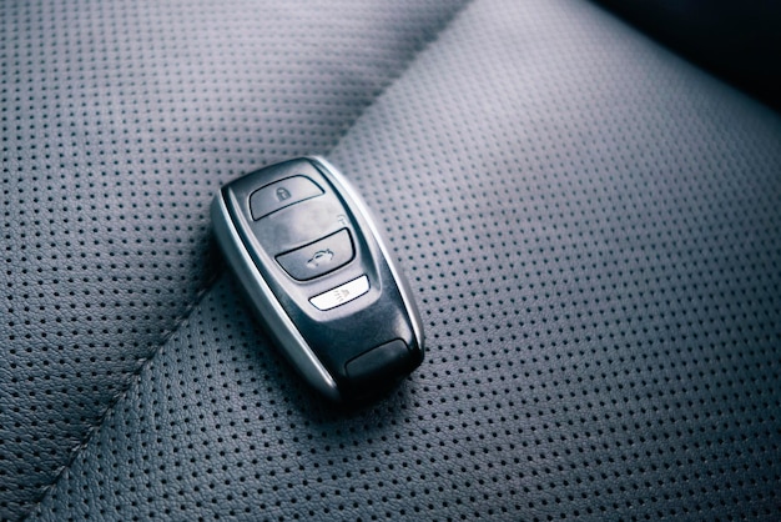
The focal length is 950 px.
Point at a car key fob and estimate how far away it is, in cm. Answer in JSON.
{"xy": [321, 277], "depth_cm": 26.9}
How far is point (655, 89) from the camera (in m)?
0.333
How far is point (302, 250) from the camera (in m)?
0.272
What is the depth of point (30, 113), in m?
0.295
